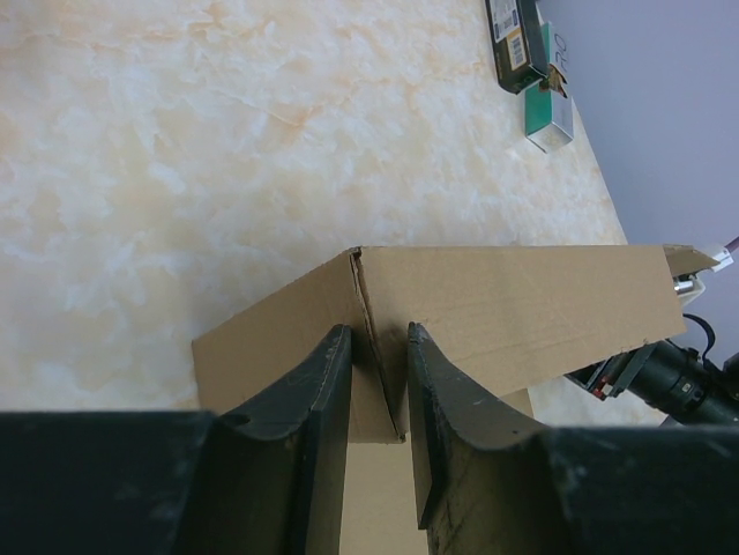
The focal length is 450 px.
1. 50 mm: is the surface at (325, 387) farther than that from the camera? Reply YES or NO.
YES.
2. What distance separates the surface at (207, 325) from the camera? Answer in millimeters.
288 mm.
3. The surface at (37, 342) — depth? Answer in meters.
0.233 m.
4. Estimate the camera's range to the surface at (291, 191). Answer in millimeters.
351 mm.
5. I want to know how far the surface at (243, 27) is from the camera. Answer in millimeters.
361 mm.
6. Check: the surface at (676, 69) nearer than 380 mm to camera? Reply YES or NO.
NO.
